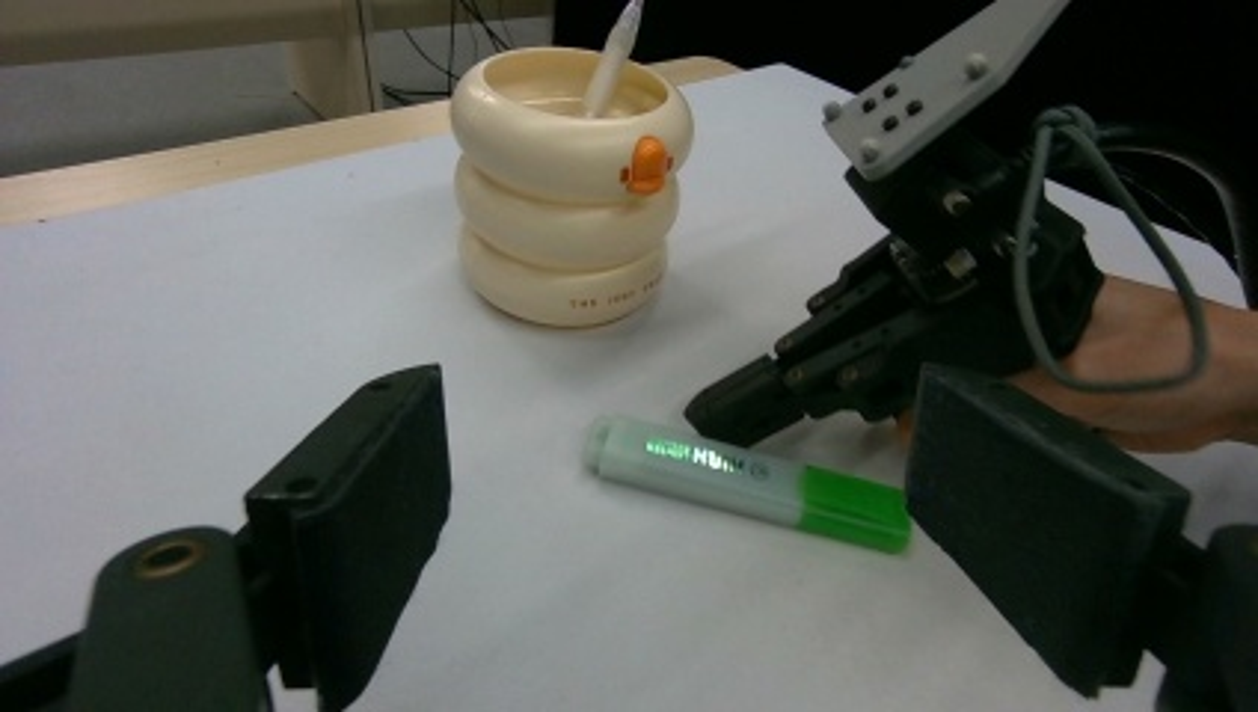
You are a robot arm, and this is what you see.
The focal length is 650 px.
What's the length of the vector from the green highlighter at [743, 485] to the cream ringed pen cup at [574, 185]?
129 mm

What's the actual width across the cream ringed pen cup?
95 mm

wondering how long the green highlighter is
122 mm

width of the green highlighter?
23 mm

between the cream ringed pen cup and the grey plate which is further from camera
the cream ringed pen cup

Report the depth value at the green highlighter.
234 mm

